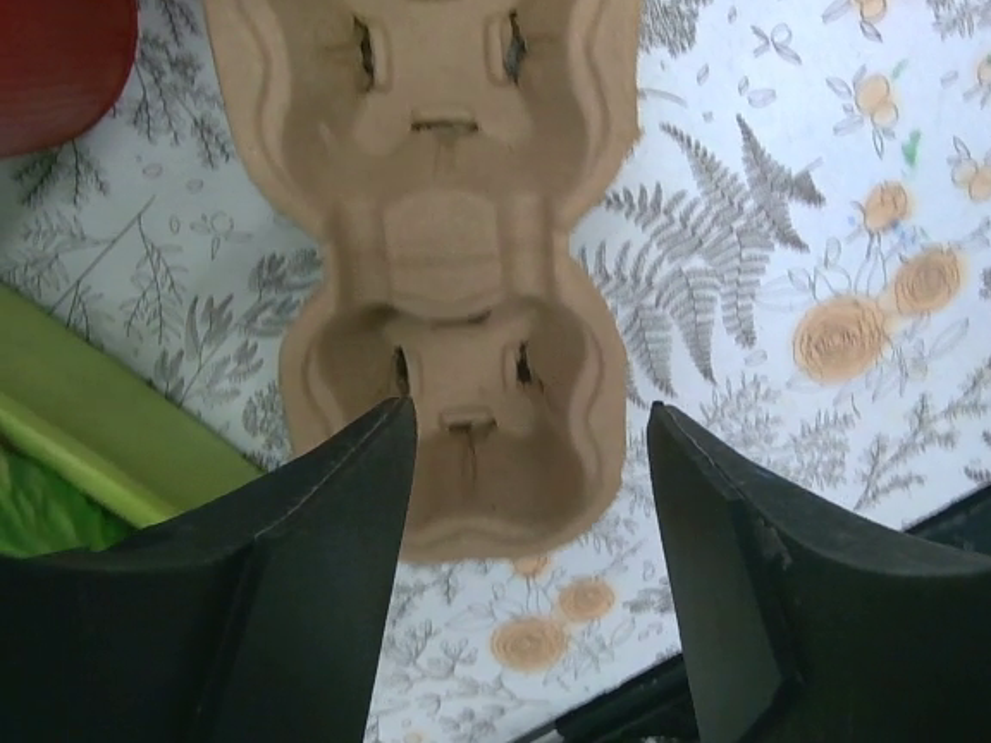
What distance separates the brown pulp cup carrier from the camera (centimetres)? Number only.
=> 21.4
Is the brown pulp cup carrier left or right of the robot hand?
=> left
